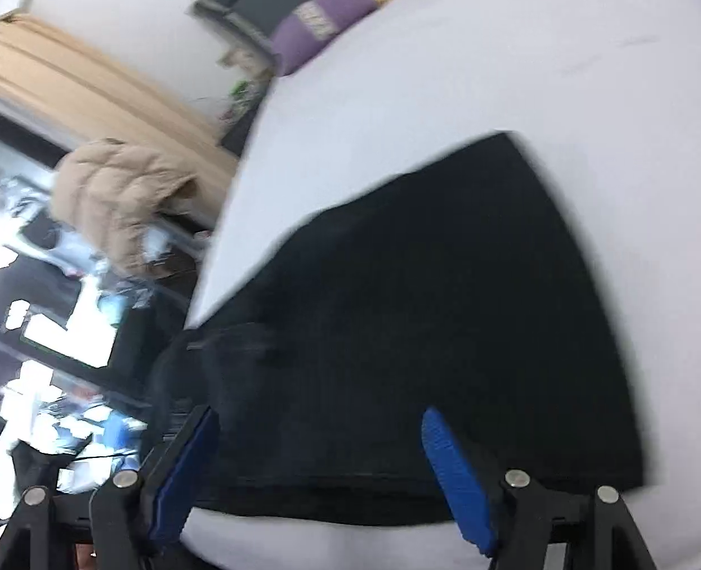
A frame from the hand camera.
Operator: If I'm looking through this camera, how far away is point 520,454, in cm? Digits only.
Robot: 13.3
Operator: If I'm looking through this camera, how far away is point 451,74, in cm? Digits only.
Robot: 36.7
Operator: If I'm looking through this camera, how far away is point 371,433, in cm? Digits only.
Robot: 19.2
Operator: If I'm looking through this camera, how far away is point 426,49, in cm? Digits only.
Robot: 46.0
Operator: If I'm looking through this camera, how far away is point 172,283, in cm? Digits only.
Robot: 164.6
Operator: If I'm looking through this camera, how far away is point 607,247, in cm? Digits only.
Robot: 15.7
